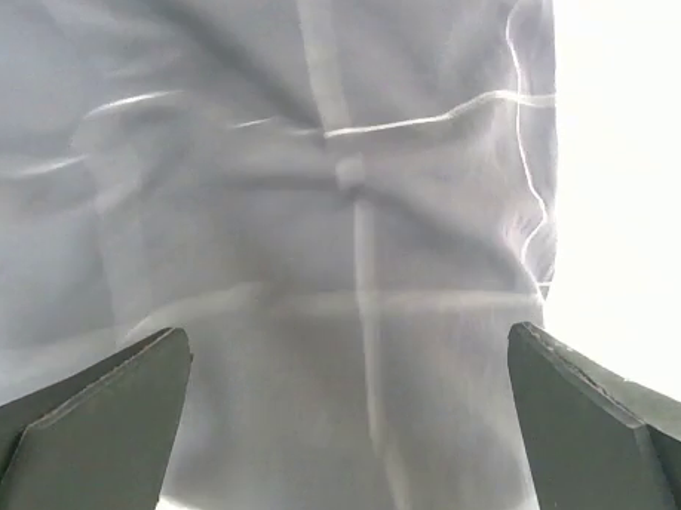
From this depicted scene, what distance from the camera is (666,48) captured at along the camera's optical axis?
0.281 metres

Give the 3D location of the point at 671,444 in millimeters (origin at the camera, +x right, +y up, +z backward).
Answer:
(41, -24, -70)

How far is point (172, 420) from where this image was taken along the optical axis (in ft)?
0.446

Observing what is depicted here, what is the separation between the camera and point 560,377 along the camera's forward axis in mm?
106

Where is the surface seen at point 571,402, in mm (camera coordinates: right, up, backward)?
(41, -26, -100)

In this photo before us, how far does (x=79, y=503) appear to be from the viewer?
0.309ft

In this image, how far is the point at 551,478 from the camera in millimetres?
114

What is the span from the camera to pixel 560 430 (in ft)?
0.353

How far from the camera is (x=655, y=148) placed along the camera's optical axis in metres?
0.285

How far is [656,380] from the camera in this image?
294 millimetres

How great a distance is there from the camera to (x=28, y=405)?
0.097 meters

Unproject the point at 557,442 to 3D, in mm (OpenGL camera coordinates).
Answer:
(41, -36, -109)
